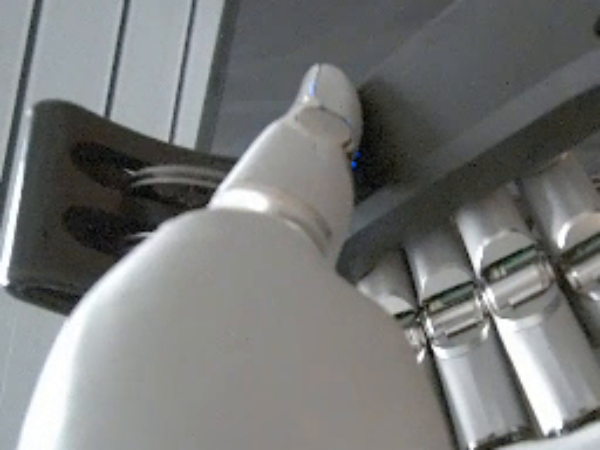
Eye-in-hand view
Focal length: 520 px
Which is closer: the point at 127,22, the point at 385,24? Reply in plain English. Pretty sure it's the point at 385,24.
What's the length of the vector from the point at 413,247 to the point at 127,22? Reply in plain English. Estimated: 5.3 feet.
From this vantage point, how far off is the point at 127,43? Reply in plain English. Its depth is about 5.3 feet.
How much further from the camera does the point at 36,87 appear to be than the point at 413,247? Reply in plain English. Roughly 4.4 feet.
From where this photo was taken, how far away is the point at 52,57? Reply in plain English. It's about 4.9 feet away.
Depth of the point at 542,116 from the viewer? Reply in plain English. The depth is 0.3 feet.
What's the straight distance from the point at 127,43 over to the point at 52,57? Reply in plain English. Straight line: 0.6 feet.
